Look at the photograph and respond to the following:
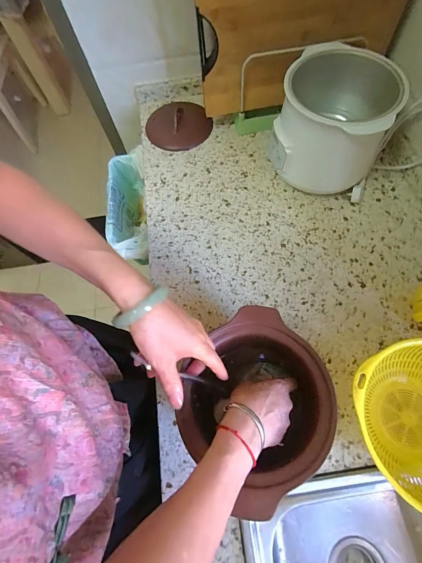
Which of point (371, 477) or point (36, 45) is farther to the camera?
point (36, 45)

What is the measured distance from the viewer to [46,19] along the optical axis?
152.8 centimetres

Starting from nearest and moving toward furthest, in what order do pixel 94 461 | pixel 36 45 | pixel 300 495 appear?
1. pixel 94 461
2. pixel 300 495
3. pixel 36 45

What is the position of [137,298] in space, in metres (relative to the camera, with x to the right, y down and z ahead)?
(-0.073, 0.016, 0.282)

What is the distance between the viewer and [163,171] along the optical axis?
668 mm

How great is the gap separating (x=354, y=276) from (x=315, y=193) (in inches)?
7.81

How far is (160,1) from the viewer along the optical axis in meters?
0.581

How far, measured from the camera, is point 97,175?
2.284 meters

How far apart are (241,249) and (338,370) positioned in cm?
28.3

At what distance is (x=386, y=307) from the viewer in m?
0.511

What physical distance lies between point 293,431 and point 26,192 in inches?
17.76

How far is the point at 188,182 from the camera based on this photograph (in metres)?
0.652

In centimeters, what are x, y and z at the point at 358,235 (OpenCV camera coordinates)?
(30.2, -9.6, 56.9)

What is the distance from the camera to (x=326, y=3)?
1.551ft

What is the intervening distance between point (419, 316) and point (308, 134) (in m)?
0.361

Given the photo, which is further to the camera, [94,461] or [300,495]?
[300,495]

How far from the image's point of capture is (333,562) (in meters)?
0.552

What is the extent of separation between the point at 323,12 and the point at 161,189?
44.4 centimetres

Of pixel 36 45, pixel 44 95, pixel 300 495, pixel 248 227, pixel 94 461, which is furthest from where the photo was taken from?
pixel 44 95

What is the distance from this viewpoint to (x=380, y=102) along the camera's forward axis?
525mm

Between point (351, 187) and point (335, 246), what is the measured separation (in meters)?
0.134

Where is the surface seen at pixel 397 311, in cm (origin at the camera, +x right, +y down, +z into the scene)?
(33.9, 5.2, 50.8)

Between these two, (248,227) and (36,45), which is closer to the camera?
(248,227)
